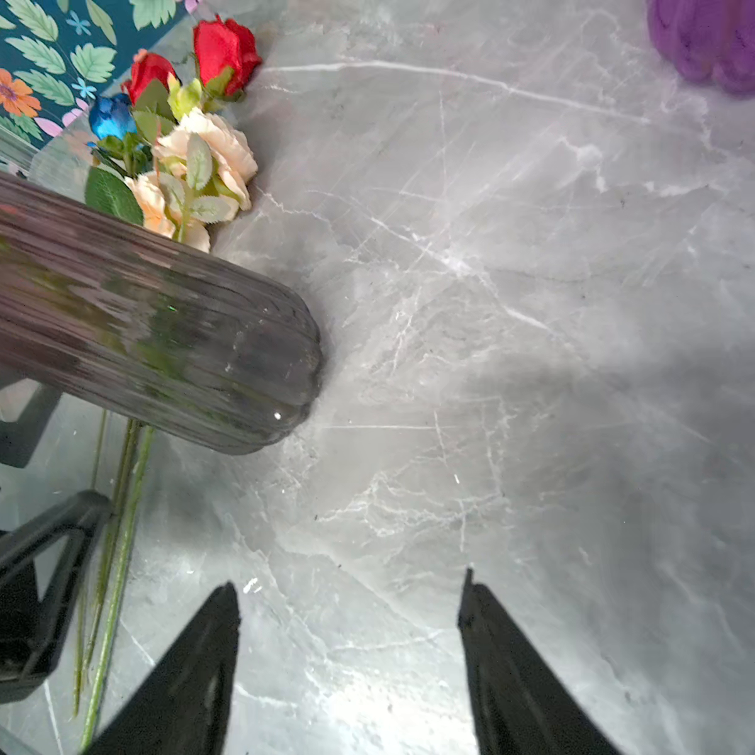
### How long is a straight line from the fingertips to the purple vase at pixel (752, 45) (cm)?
Approx. 22.9cm

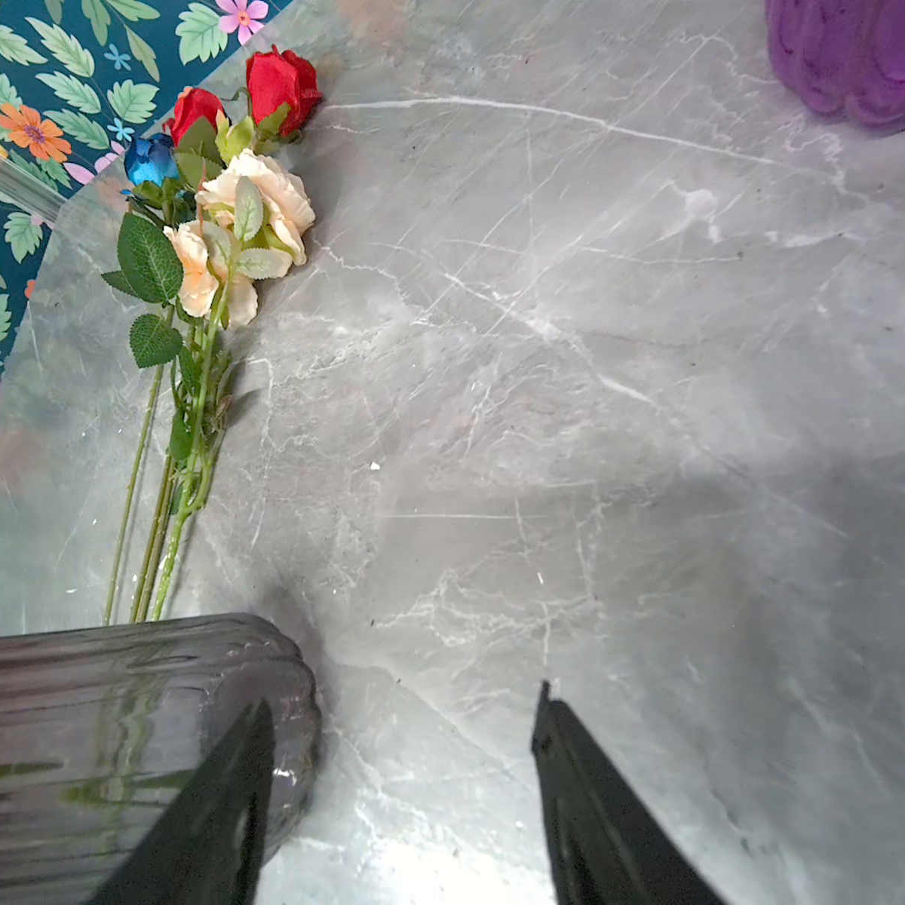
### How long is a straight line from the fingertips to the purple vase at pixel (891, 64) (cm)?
Approx. 23.3cm

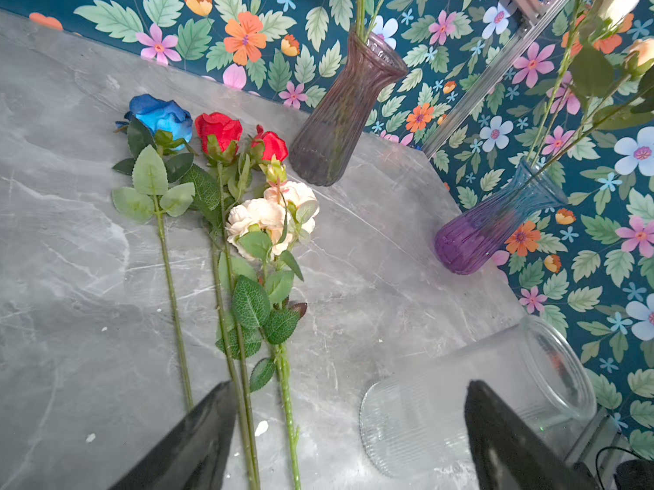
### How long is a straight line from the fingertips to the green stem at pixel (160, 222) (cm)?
Approx. 30.1cm

